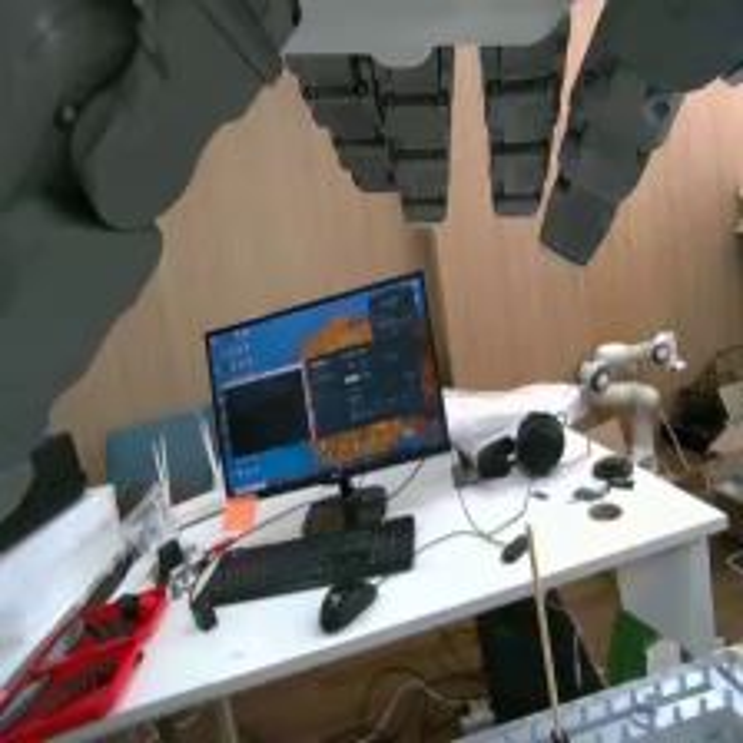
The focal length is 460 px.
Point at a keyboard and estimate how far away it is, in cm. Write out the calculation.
Pixel: (243, 575)
Edges: (211, 581), (413, 542)
Span in pixels = √((413 - 211)² + (581 - 542)²) = 206 px
True span ≈ 43.1 cm
Depth = focal length × true span / span in pixels = 460 × 43.1 / 206 = 96.2 cm
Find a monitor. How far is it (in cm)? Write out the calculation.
Pixel: (339, 389)
Edges: (218, 409), (437, 376)
Span in pixels = √((437 - 218)² + (409 - 376)²) = 221 px
True span ≈ 53.2 cm
Depth = focal length × true span / span in pixels = 460 × 53.2 / 221 = 110.7 cm
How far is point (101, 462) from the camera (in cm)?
270.7
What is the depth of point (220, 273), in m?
2.698
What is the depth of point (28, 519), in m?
1.030
